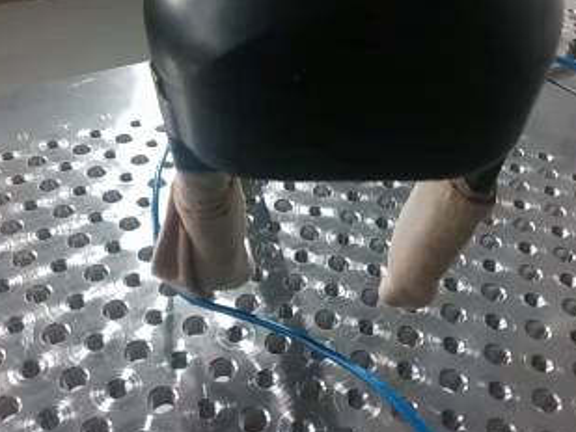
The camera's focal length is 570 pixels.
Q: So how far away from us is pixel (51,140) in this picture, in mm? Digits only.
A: 271
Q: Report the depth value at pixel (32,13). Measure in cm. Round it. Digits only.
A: 39
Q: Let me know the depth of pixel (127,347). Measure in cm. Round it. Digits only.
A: 18
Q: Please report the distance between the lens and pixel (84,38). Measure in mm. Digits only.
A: 361
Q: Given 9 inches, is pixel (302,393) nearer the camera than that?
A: yep
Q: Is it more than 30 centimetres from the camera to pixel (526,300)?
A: nope
